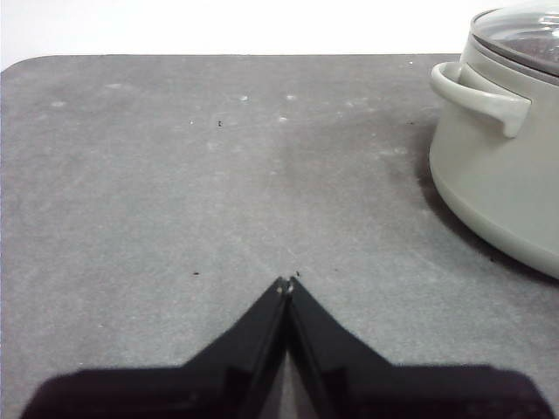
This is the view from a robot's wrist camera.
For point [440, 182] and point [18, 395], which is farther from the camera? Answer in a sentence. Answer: My answer is point [440, 182].
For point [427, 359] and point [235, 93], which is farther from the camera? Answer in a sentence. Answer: My answer is point [235, 93].
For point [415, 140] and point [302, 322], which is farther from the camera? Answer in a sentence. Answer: My answer is point [415, 140].
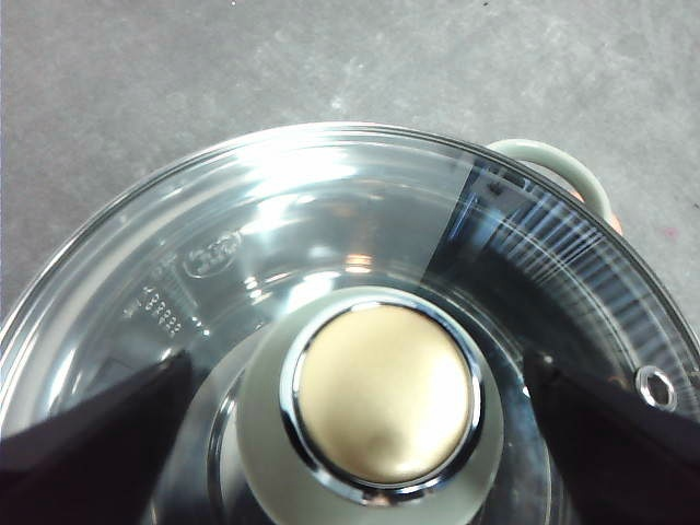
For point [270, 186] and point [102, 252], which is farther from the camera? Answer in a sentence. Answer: My answer is point [270, 186].
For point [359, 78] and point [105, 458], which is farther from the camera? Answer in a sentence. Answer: My answer is point [359, 78].
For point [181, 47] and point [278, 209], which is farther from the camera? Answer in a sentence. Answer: My answer is point [181, 47].
